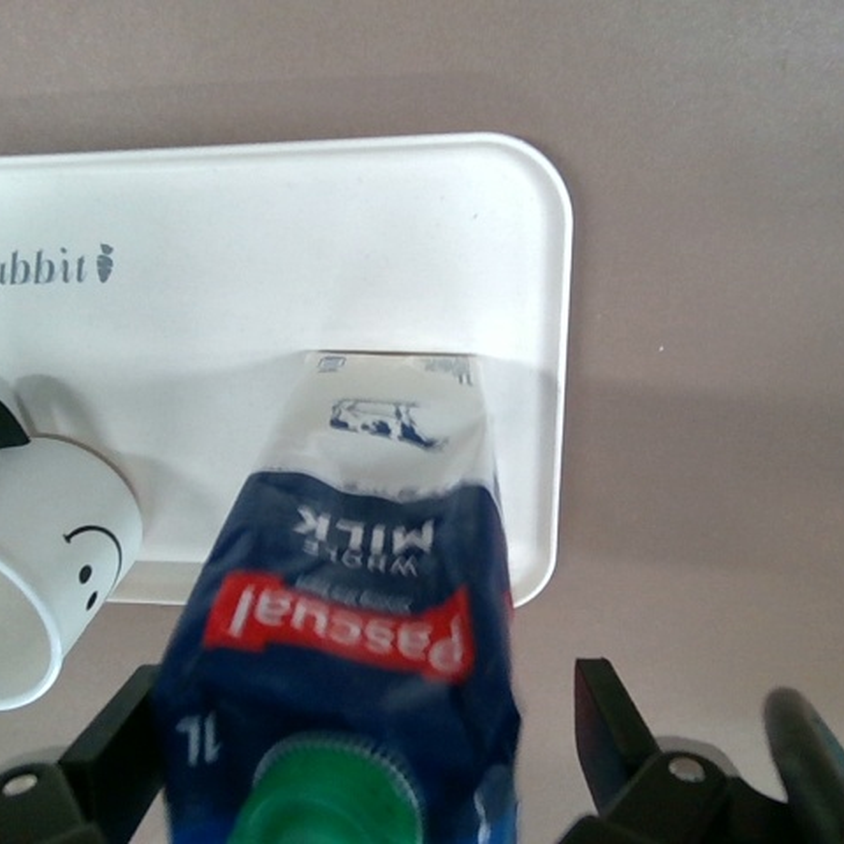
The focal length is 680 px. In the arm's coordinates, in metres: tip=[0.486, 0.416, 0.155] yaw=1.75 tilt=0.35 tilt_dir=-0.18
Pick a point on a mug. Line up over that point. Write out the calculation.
Mug: pixel (0, 561)
Going straight down, the gripper lands at: (434, 411)
Gap right in the image ≈ -0.153 m
Gap up in the image ≈ -0.028 m
Image right, in the arm's axes = (cos(yaw), sin(yaw)) = (cos(1.75), sin(1.75)) = (-0.178, 0.984)
Image up, in the arm's axes = (-sin(yaw), cos(yaw)) = (-0.984, -0.178)
Move = gap right * image right + gap up * image up = -0.153 * (-0.178, 0.984) + (-0.028) * (-0.984, -0.178) = (0.055, -0.146) m
Goal = tip + move = (0.486, 0.416) + (0.055, -0.146) = (0.541, 0.270) m
Distance to move = sqrt(0.055^2 + (-0.146)^2) = 0.156 m
Already lined up (within 0.02 m)? 0.156 >= 0.02, so no
